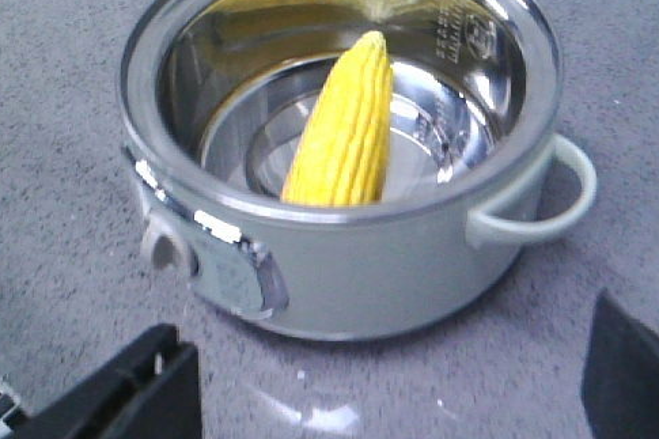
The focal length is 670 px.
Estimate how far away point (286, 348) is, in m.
0.398
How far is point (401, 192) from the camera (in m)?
0.425
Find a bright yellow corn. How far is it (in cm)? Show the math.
Pixel: (341, 158)
Endpoints: (314, 110), (389, 137)
Apparent size = sqrt((389 - 314)^2 + (137 - 110)^2) = 80 px
Actual size: about 4.8 cm
Depth = focal length * actual size / apparent size = 670 * 4.8 / 80 = 40.2 cm
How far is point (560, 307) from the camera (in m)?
0.415
